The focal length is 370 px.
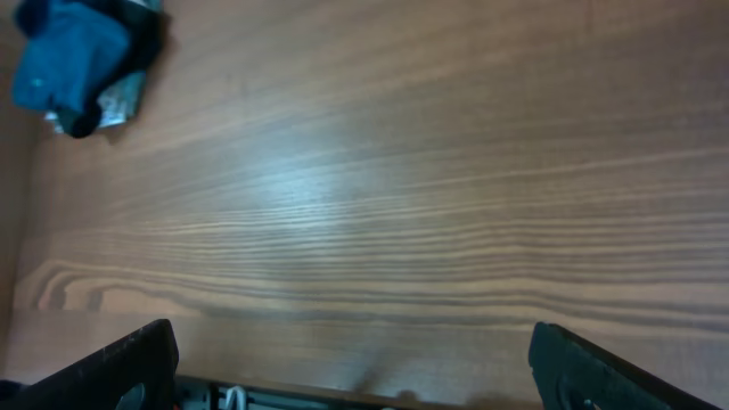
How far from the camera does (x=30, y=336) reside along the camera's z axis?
0.732 metres

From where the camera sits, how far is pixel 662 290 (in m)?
0.295

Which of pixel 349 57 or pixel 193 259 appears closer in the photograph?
pixel 349 57

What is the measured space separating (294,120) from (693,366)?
0.470 m

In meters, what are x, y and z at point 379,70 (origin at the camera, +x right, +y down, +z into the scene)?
(0.023, -0.162, 0.446)

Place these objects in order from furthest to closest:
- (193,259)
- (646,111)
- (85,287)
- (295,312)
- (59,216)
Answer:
1. (59,216)
2. (85,287)
3. (193,259)
4. (295,312)
5. (646,111)

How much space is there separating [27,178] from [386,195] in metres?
0.882

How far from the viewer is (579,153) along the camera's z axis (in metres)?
0.336

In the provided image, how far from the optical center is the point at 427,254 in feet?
1.271

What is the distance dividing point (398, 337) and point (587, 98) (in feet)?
0.976

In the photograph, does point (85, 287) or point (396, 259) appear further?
point (85, 287)

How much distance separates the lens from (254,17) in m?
0.563

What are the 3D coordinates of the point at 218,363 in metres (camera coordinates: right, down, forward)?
(-0.193, 0.216, 0.497)

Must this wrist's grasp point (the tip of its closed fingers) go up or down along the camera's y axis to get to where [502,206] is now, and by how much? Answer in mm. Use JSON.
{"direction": "up", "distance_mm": 32}

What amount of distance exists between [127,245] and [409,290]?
51.0 cm

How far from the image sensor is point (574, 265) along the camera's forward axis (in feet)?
1.068

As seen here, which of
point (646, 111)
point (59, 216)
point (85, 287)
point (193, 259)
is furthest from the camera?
point (59, 216)

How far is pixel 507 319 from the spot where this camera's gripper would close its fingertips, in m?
0.294

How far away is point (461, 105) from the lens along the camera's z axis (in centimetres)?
39.4

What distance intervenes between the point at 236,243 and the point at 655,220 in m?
0.469

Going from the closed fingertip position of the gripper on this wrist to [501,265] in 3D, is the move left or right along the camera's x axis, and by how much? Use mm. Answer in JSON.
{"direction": "right", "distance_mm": 135}

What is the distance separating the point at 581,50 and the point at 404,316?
1.027 feet

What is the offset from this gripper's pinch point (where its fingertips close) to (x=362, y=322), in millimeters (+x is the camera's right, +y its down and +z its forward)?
(2, 97, 315)

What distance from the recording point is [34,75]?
25.46 inches

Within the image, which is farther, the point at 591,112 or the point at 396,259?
the point at 396,259

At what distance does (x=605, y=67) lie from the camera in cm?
33.7

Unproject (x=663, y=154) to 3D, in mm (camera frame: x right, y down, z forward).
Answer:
(255, -42, 308)
